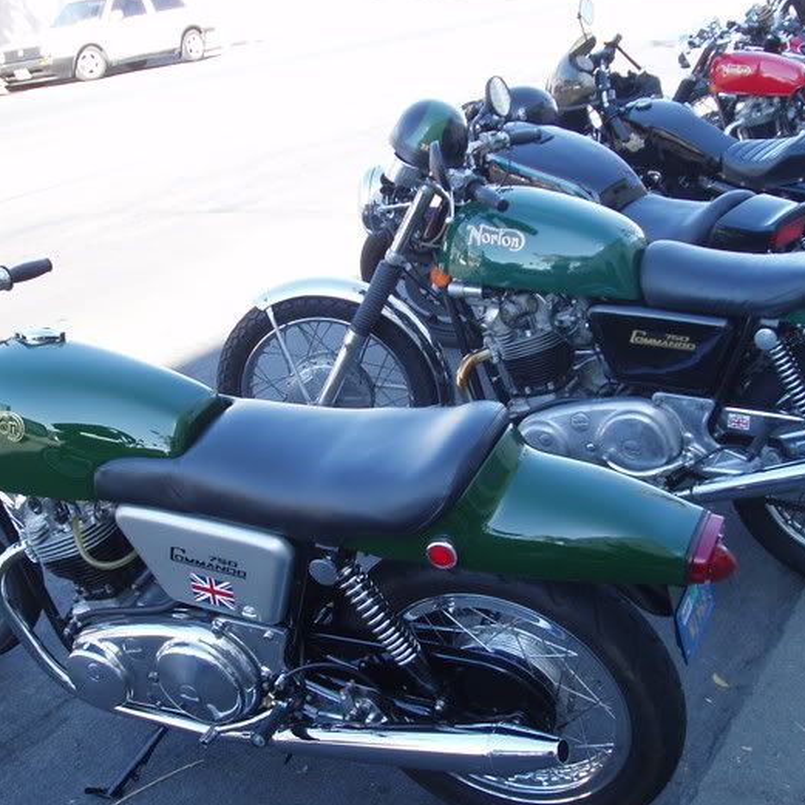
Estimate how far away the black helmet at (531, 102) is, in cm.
496.9
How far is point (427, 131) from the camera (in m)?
3.63
